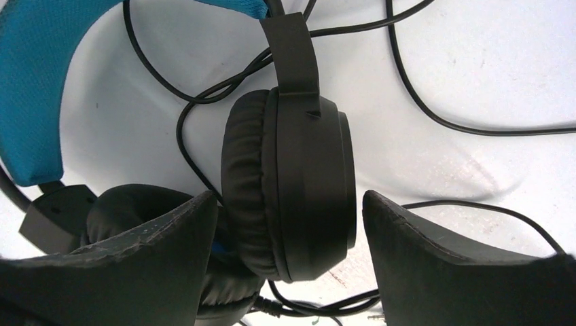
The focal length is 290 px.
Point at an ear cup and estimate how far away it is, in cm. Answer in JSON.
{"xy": [248, 147], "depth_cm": 11.6}
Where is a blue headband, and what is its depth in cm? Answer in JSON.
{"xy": [45, 25], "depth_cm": 14.0}
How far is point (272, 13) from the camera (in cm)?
12.8
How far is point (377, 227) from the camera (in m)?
0.121
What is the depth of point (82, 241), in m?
0.147
